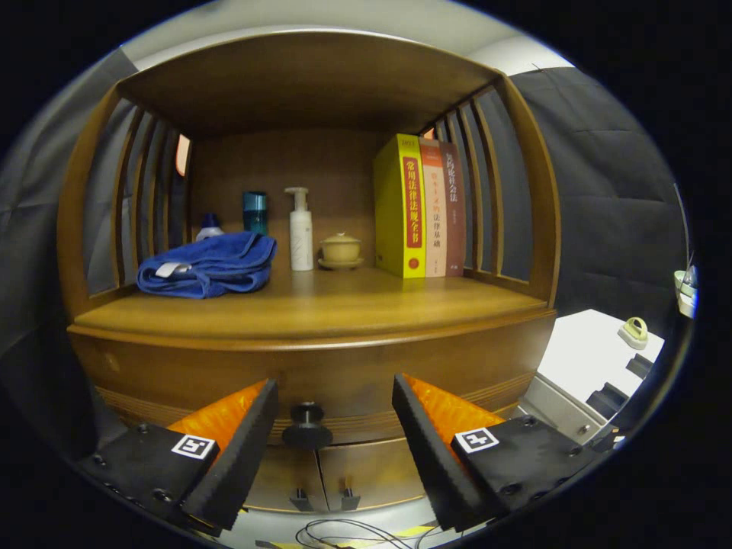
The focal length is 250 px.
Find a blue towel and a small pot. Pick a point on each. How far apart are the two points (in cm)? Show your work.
Blue towel: pixel (230, 260), depth ≈ 29.8 cm
Small pot: pixel (342, 246), depth ≈ 45.2 cm
Difference across the image ≈ 15.4 cm
Depth difference = 45.2 - 29.8 = 15.4 cm
Distance = √(difference across the image² + depth difference²) = √(15.4² + 15.4²) = 21.8 cm
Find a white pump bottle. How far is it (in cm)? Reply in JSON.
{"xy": [301, 223], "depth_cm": 47.9}
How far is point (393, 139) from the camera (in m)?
0.360
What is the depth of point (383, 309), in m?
0.231
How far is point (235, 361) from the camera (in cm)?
17.4
